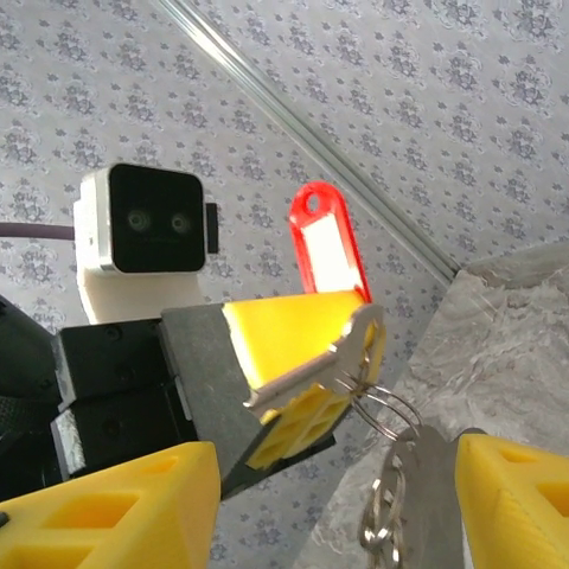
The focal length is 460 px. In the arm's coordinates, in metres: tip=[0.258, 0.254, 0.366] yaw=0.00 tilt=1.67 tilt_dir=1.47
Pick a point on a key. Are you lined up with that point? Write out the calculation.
Key: pixel (346, 368)
Spot straight below the gripper: below the picture
Error right in the picture ~ 0.004 m
Error up in the picture ~ 0.035 m
Picture right, in the arm's axes = (cos(yaw), sin(yaw)) = (cos(0.00), sin(0.00)) = (1.000, 0.000)
Picture up, in the arm's axes = (-sin(yaw), cos(yaw)) = (0.000, 1.000)
Move = error right * picture right + error up * picture up = 0.004 * (1.000, 0.000) + 0.035 * (0.000, 1.000) = (0.004, 0.035) m
New position = tip + move = (0.258, 0.254) + (0.004, 0.035) = (0.262, 0.289) m
Distance to move = sqrt(0.004**2 + 0.035**2) = 0.035 m
Lined up (within 0.02 m)? 0.035 >= 0.02, so no
